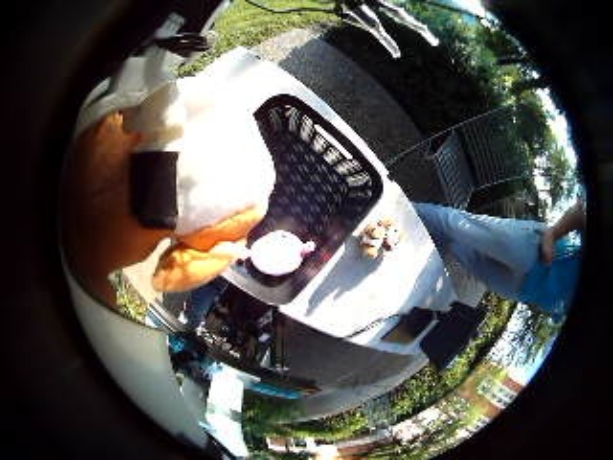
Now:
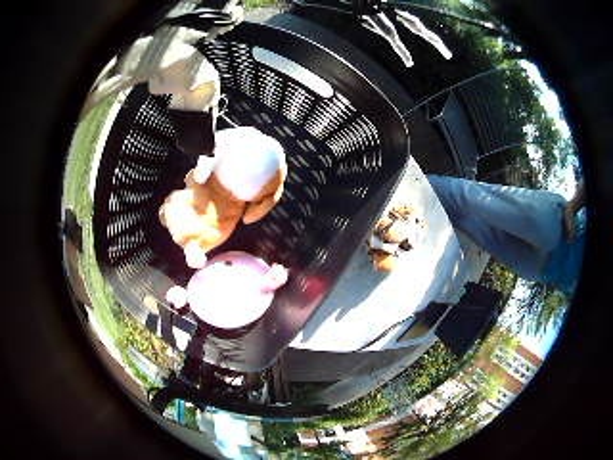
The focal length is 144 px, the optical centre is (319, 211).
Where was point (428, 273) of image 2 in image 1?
[412, 276]
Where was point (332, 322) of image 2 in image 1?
[331, 301]
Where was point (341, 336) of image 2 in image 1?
[335, 318]
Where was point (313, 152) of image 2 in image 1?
[335, 181]
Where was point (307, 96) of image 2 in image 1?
[337, 154]
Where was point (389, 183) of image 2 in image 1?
[370, 204]
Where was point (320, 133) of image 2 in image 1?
[341, 171]
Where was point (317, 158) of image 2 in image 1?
[337, 185]
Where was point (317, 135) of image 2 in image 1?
[339, 172]
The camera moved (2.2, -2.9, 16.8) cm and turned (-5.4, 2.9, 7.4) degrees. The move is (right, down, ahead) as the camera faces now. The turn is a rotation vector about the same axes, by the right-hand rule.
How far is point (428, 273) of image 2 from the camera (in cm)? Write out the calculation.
Match in image 1: (412, 276)
Lens distortion: too large to triangulate
Depth by eye ≈ 39.7 cm
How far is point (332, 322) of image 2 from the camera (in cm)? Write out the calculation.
Match in image 1: (331, 301)
Lens distortion: too large to triangulate
Depth by eye ≈ 31.5 cm
